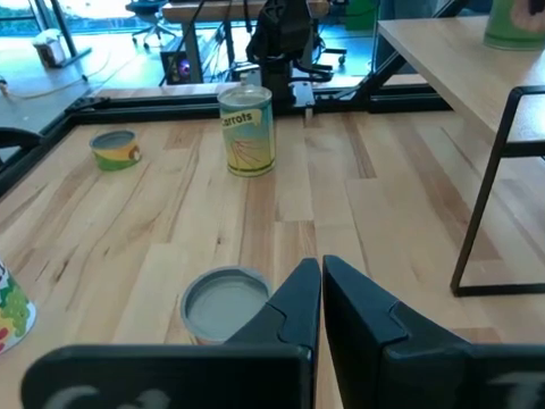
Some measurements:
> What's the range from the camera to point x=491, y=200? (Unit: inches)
The camera is 16.5 in from point x=491, y=200.
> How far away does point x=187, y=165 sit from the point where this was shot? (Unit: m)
0.523 m or so.
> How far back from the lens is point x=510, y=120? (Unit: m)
0.222 m.
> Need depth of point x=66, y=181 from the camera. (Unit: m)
Roughly 0.507 m.
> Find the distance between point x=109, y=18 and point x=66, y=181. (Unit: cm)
Approximately 441.4 cm.
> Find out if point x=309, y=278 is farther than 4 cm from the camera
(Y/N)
Y
